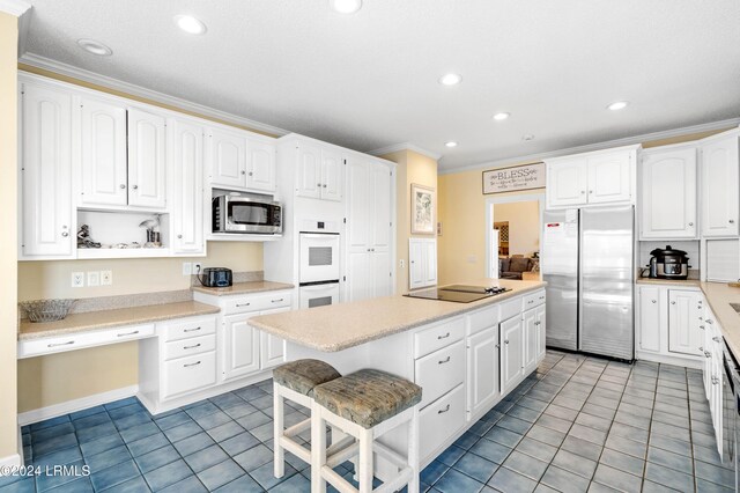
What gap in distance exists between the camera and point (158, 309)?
2928 mm

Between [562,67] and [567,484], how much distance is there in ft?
8.84

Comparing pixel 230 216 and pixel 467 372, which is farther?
pixel 230 216

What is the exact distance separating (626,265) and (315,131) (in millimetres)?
3726

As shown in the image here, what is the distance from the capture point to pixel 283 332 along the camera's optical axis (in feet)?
5.49

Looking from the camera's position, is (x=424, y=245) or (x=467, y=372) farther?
(x=424, y=245)

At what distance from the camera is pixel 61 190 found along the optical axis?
8.05ft

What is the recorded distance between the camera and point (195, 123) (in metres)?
3.10

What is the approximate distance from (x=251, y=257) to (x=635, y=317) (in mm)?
4230

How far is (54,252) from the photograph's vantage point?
7.93ft

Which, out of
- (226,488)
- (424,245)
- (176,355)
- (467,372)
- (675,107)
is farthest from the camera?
(424,245)

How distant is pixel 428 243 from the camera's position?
5.03 m

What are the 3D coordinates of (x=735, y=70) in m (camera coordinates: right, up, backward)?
(2.70, 1.30, -2.68)

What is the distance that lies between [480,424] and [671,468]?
3.50 feet

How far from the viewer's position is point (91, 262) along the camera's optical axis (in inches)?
111

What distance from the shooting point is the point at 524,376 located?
3.16 meters

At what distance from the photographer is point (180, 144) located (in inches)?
119

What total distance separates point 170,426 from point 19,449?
789 mm

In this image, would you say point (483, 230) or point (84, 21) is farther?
point (483, 230)

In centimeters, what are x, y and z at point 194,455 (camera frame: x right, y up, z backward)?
(-107, -128, -223)

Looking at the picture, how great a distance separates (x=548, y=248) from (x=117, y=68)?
4.62 m

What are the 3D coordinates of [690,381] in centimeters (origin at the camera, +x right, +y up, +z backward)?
(300, -126, -340)

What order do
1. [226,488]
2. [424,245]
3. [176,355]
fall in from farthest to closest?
[424,245] > [176,355] > [226,488]
